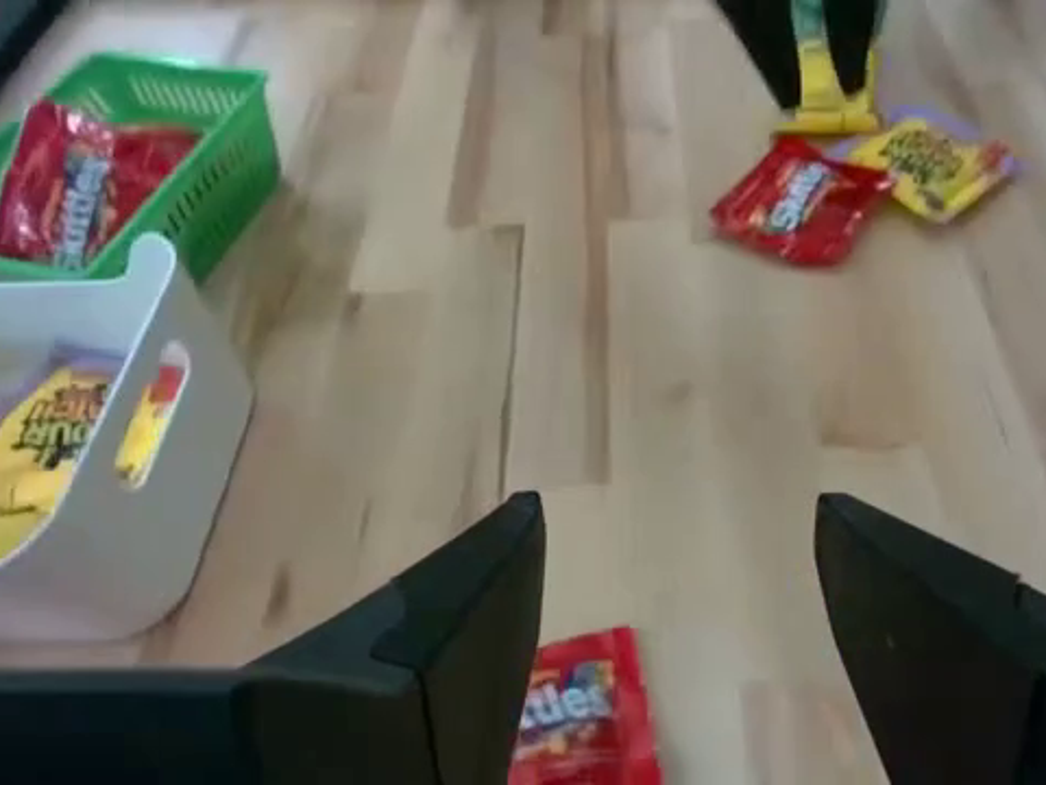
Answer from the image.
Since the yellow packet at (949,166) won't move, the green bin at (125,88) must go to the right in the image to meet it.
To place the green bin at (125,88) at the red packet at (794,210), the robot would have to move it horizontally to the right in the image.
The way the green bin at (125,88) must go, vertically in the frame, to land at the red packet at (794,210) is down.
